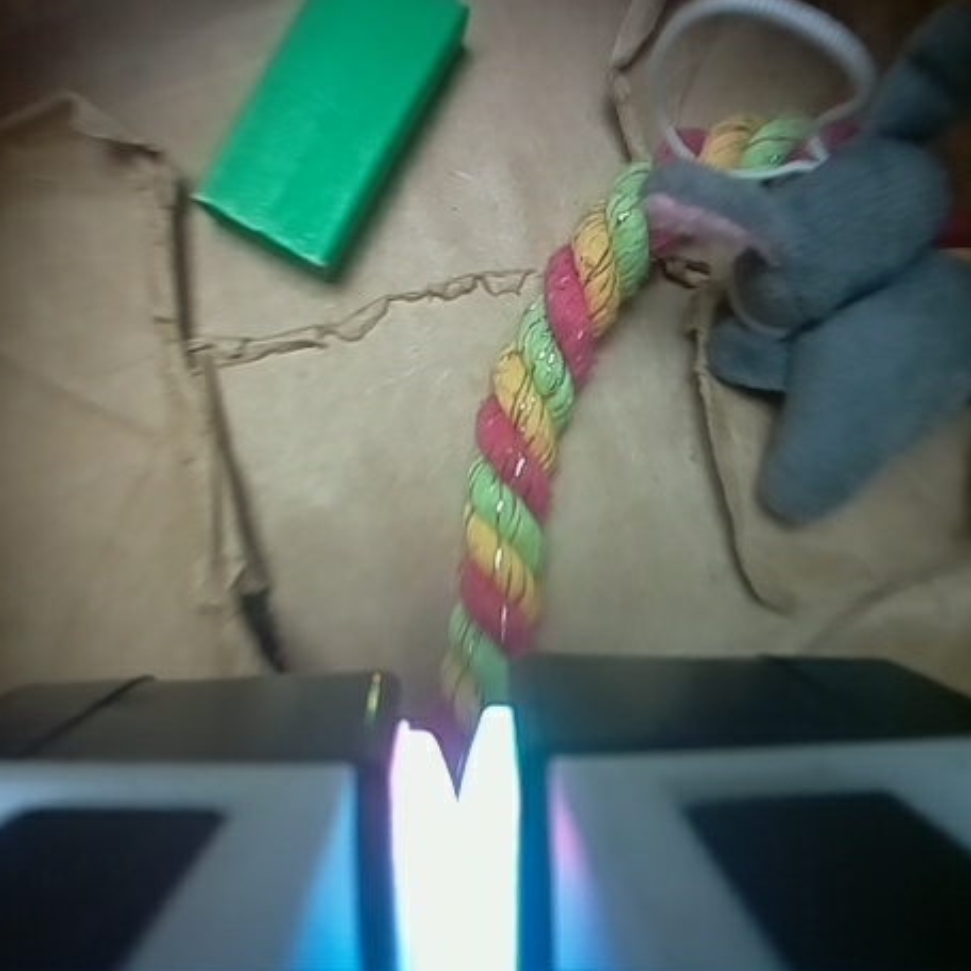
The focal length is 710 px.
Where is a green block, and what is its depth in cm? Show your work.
Position in the image: (368, 50)
Edges: (266, 67), (404, 145)
Span in the image = √((404 - 266)² + (145 - 67)²) = 159 px
Physical span ≈ 3.0 cm
Distance = focal length × physical span / span in the image = 710 × 3.0 / 159 = 13.4 cm
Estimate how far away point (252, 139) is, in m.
0.135
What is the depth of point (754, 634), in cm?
14.9
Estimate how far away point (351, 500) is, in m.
0.150
